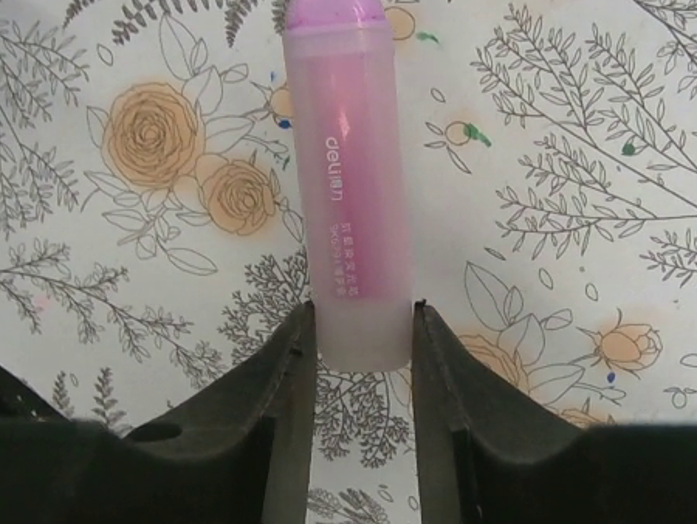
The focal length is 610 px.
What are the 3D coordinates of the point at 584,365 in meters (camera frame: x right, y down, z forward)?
(0.080, 0.035, 0.202)

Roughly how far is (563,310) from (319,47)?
0.413 ft

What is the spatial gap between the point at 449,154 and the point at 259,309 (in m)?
0.088

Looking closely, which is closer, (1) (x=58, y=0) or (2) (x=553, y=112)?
(2) (x=553, y=112)

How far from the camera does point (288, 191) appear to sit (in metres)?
0.218

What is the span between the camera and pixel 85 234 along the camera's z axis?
237mm

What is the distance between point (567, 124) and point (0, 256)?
22.0 cm

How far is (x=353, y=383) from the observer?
0.723ft

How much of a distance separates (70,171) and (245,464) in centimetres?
20.5

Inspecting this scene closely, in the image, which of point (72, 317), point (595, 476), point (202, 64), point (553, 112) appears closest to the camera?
point (595, 476)

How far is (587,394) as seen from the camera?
20.3 cm

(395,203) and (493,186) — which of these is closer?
(395,203)

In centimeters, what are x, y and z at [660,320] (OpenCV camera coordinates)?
(10.3, 1.9, 19.6)

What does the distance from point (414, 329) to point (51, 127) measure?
0.176 m

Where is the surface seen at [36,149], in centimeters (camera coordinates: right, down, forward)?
(-12.1, -4.4, 23.8)

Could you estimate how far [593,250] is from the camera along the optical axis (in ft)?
0.649

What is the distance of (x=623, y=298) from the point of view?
197 mm

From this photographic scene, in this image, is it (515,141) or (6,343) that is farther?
(6,343)

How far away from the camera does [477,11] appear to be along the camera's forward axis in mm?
198

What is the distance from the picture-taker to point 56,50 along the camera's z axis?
0.232 metres

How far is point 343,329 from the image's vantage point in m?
0.142

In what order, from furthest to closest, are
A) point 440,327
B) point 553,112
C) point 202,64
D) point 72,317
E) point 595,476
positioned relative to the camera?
point 72,317 → point 202,64 → point 553,112 → point 440,327 → point 595,476

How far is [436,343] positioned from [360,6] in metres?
0.070
